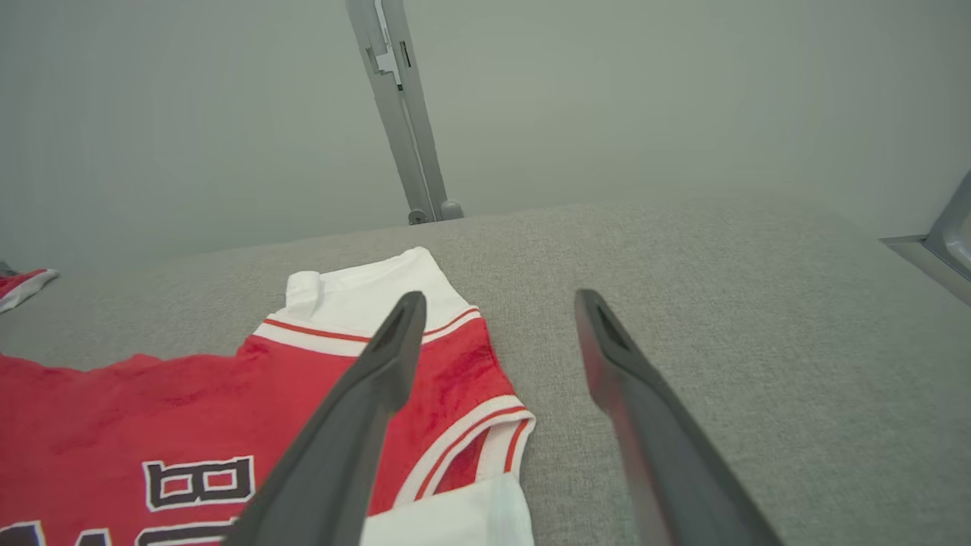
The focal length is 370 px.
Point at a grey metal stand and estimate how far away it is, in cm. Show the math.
Position in the image: (401, 113)
Edges: (380, 115), (425, 102)
Size in pixels = sqrt((425 - 380)^2 + (115 - 102)^2) = 47 px
Actual size: about 7.0 cm
Distance = focal length * actual size / size in pixels = 370 * 7.0 / 47 = 55.1 cm
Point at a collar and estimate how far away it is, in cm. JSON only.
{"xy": [470, 448], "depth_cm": 18.2}
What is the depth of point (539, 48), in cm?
49.6
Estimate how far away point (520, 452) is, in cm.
17.7
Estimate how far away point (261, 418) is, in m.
0.21
